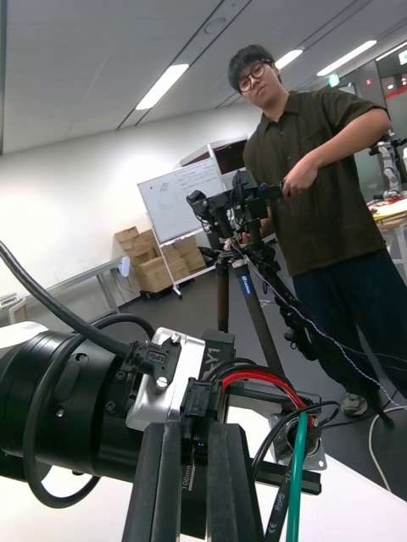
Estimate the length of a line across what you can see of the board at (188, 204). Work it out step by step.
True size ≈ 84.6 cm
Opposite edges: (175, 170), (197, 228)
Size in the image = √((197 − 175)² + (228 − 170)²) = 62 px
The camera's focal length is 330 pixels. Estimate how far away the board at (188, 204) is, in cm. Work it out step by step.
Distance = focal length × true size / size in the image = 330 × 84.6 / 62 = 450.3 cm
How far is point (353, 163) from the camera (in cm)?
131.9
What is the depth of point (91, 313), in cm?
474.6
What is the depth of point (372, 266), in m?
1.311
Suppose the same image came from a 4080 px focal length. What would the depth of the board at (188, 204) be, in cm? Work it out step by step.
Distance = focal length × true size / size in the image = 4080 × 84.6 / 62 = 5567.2 cm
